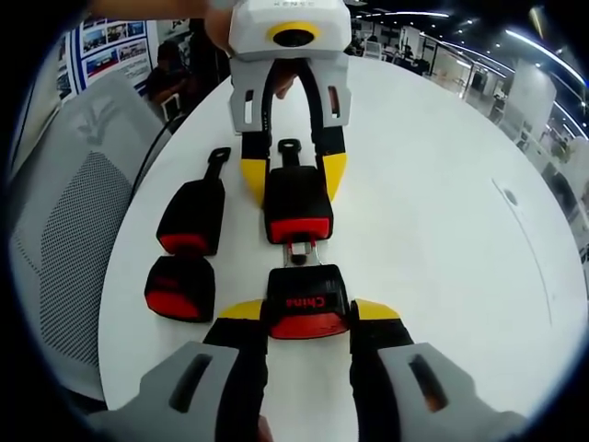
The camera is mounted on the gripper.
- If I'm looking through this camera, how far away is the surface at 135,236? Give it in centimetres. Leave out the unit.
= 16
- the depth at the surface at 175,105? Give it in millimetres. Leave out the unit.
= 1261
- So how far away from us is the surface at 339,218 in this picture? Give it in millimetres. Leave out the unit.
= 178
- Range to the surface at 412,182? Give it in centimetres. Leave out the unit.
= 22
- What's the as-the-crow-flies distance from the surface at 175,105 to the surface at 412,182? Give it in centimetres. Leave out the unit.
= 191
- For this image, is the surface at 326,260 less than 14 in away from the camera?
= yes
